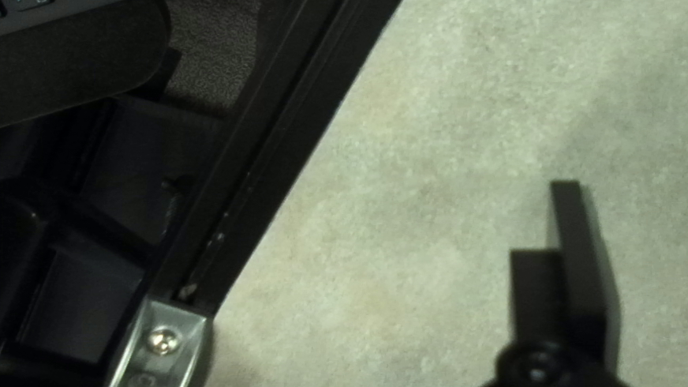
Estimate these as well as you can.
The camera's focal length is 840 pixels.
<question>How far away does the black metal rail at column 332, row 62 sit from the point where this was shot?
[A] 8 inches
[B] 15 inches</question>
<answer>[A]</answer>
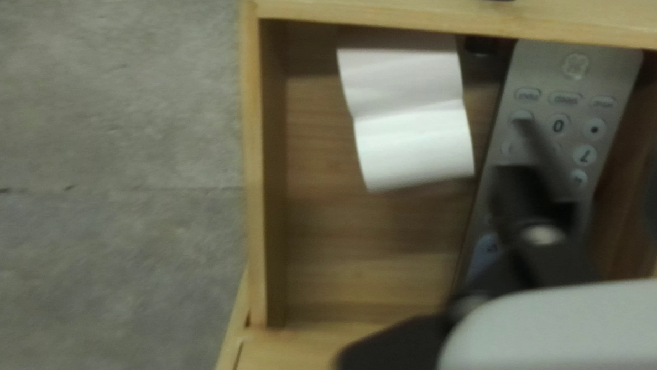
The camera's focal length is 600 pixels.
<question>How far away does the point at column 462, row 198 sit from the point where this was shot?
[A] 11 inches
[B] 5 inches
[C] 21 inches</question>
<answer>[A]</answer>
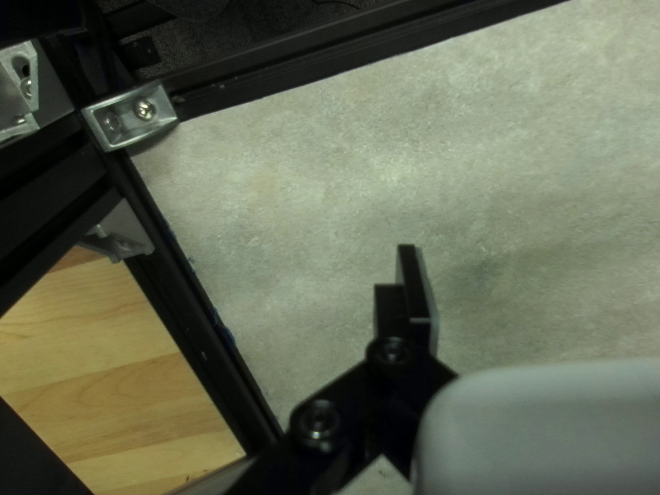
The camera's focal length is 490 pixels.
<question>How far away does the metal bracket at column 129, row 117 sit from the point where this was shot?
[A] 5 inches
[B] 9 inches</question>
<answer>[B]</answer>
